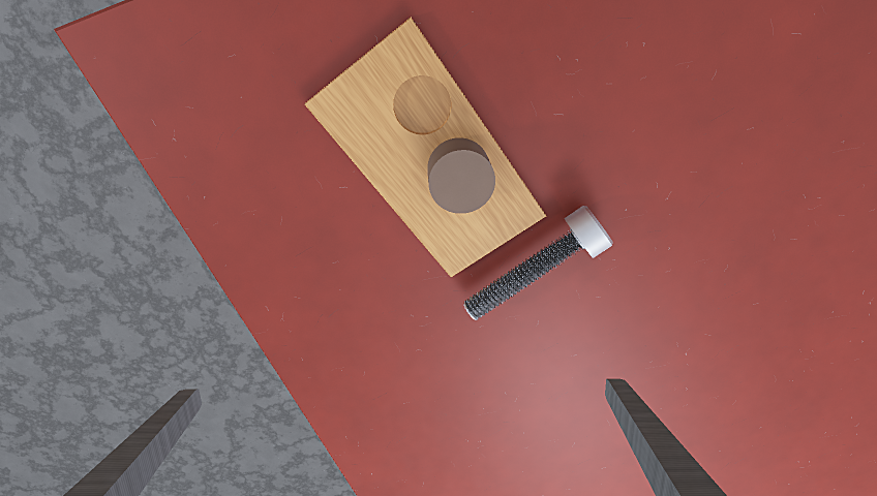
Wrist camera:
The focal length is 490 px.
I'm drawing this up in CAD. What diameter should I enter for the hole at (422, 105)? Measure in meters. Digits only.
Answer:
0.041
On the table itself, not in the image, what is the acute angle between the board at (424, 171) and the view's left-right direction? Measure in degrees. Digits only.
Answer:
54
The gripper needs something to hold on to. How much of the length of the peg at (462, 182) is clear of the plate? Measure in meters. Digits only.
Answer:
0.031
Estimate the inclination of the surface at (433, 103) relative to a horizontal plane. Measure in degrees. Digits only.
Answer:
0
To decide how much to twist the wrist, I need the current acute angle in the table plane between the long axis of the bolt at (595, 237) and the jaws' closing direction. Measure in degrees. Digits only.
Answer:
37
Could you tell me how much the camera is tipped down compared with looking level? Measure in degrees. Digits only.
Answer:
62
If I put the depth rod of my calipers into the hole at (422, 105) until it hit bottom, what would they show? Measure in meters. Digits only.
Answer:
0.005
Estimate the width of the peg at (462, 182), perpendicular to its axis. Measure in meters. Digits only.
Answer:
0.046
